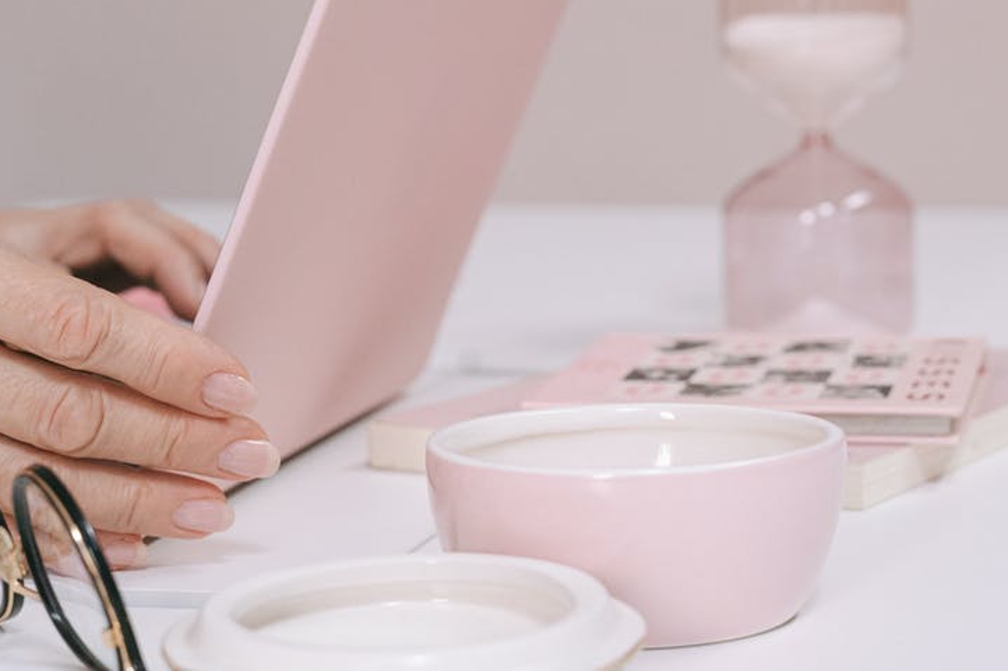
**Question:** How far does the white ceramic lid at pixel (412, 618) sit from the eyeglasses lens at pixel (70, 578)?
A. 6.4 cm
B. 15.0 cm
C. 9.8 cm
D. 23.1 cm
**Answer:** C. 9.8 cm

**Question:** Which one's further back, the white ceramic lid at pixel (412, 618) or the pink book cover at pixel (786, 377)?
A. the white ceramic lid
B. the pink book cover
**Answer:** B. the pink book cover

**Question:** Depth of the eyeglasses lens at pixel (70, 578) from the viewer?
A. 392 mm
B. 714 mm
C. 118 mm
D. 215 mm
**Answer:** B. 714 mm

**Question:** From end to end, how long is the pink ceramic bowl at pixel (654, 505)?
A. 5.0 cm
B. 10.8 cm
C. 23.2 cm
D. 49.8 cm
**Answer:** B. 10.8 cm

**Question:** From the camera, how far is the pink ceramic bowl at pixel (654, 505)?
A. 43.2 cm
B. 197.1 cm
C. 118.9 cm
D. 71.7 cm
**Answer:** D. 71.7 cm

